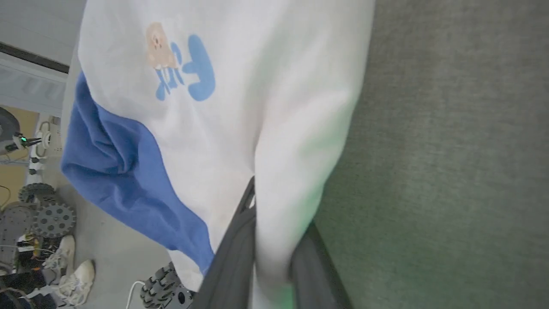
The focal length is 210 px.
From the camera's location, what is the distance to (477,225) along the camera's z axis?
0.07 metres

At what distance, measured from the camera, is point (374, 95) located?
10.1cm

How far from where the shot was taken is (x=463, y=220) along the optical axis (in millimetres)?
76

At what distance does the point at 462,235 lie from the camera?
76 mm
